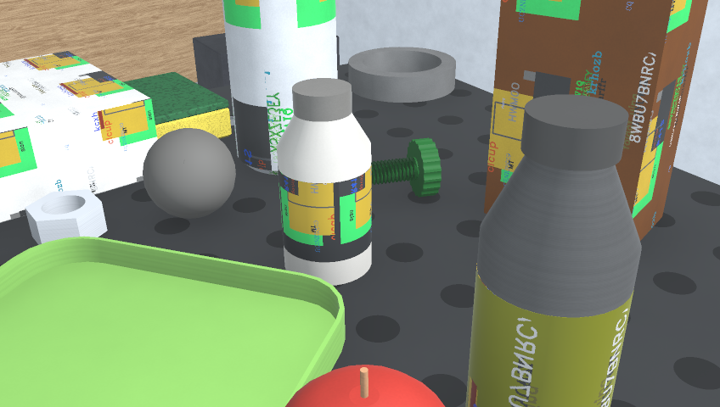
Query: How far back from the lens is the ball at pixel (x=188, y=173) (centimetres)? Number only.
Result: 41.6
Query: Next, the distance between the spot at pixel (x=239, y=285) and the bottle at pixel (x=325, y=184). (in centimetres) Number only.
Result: 7.4
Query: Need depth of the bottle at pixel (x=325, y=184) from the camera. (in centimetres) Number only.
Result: 35.3
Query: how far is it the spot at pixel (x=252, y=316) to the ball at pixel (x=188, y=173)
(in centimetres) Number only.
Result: 10.9
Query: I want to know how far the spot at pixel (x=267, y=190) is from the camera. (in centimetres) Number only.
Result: 48.5
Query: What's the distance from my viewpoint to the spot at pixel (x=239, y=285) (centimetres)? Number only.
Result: 37.3
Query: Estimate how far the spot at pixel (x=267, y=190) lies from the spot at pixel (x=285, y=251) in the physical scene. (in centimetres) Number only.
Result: 10.6
